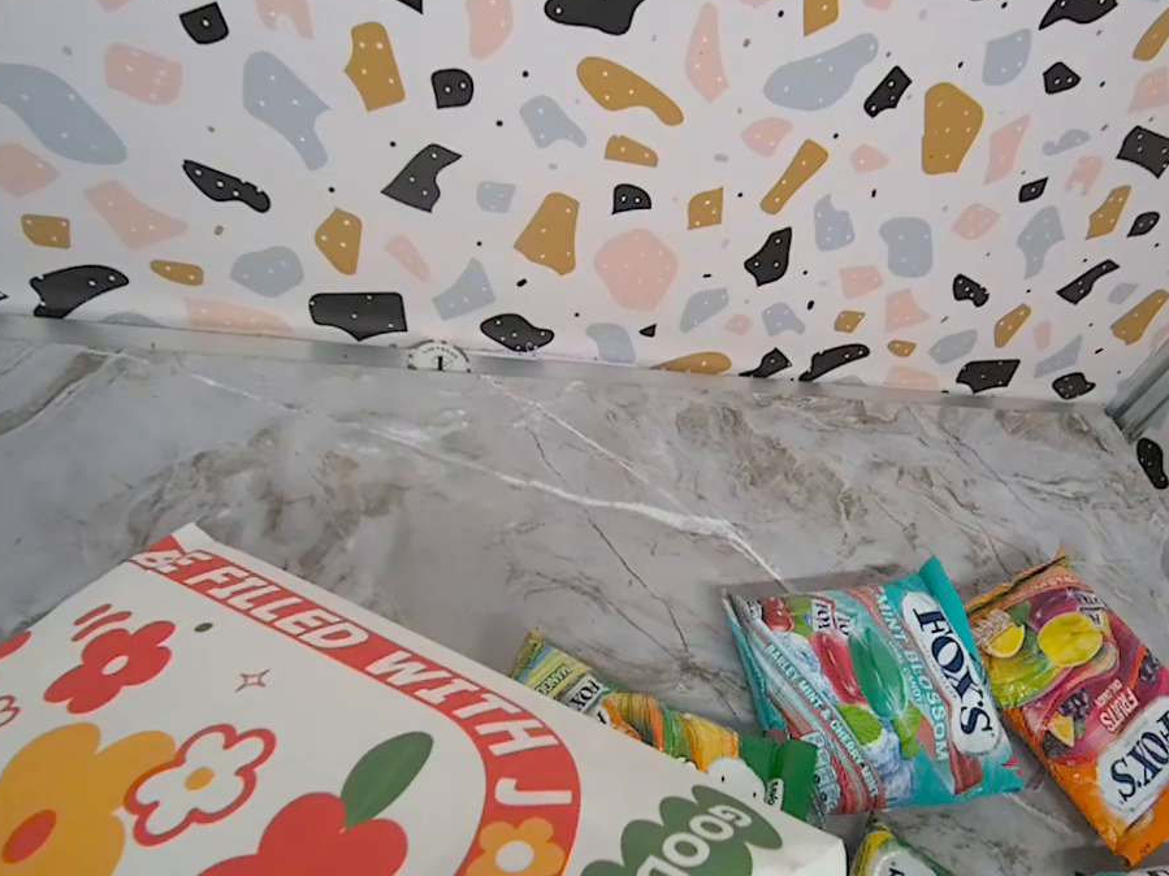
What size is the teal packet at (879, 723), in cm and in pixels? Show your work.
Real span ≈ 11.6 cm
Edge pixels: (854, 586), (894, 805)
Apparent span = √((894 - 854)² + (805 - 586)²) = 223 px
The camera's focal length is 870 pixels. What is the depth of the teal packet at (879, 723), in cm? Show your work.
Distance from the camera = focal length × real span / apparent span = 870 × 11.6 / 223 = 45.3 cm
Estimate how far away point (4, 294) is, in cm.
48.2
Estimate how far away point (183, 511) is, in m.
0.438
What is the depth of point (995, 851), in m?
0.483
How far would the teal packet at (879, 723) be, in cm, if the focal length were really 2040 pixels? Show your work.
Distance from the camera = focal length × real span / apparent span = 2040 × 11.6 / 223 = 106.1 cm
